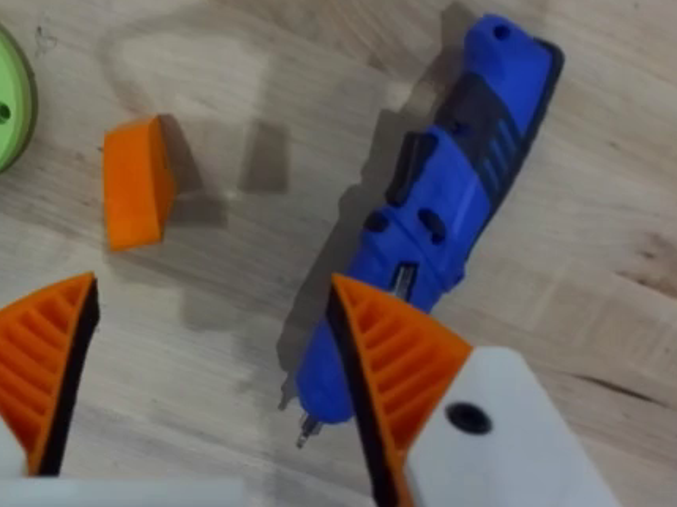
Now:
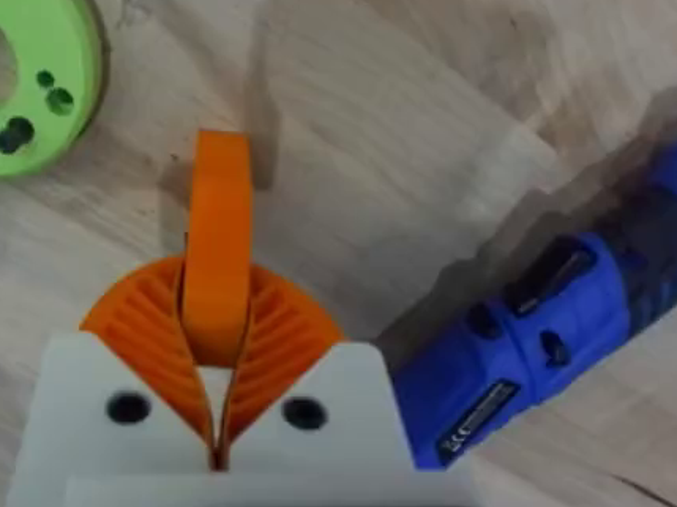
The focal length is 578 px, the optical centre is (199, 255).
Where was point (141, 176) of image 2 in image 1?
[77, 171]
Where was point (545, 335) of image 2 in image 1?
[421, 214]
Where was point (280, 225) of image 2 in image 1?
[197, 188]
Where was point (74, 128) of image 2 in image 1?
[15, 134]
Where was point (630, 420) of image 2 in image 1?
[562, 308]
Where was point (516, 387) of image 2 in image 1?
[415, 266]
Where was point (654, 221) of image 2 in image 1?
[467, 97]
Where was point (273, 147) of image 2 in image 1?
[173, 123]
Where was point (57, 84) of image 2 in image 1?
out of view
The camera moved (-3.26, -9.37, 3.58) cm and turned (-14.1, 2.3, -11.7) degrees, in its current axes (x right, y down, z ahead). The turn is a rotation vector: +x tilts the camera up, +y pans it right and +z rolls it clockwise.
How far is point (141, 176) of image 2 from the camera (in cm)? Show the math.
Same point in image 1: (77, 171)
Lens distortion: small
Without the rotation = (77, 171) rotated by (14.1, -2.3, 11.7) degrees = (79, -12)
Shift in y = -12 - 176 = -188 px
Pixels from centre = -12 - 255 = -267 px
Depth = (focal length × move down - pixels from centre × move ahead) / shift = (578 × (-9.37) - (-267) × 3.58) / (-188) = (-5415.86 - (-955.86)) / (-188) = -4460 / (-188) = 23.7 cm
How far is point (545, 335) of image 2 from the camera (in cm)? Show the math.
Same point in image 1: (421, 214)
Lens distortion: small
Without the rotation = (421, 214) rotated by (14.1, -2.3, 11.7) degrees = (421, 114)
Shift in y = 114 - 335 = -221 px
Pixels from centre = 114 - 255 = -141 px
Depth = (focal length × move down - pixels from centre × move ahead) / shift = (578 × (-9.37) - (-141) × 3.58) / (-221) = (-5415.86 - (-504.78)) / (-221) = -4911.08 / (-221) = 22.2 cm
